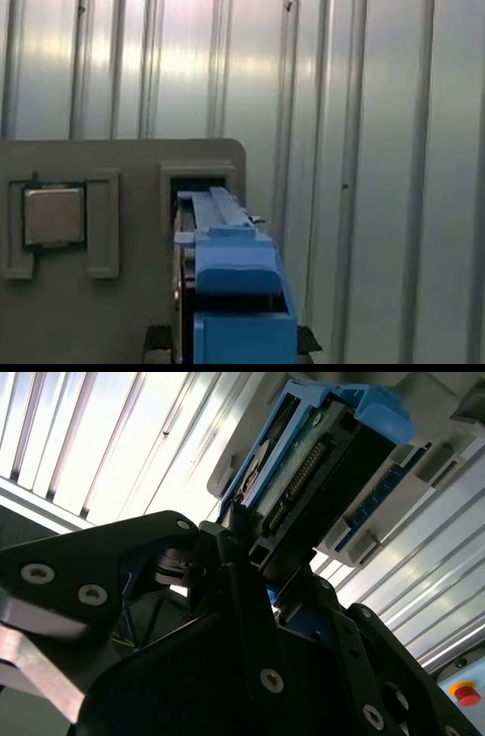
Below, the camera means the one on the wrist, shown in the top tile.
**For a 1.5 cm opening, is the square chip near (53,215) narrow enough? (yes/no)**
No

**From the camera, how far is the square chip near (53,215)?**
About 32.1 cm

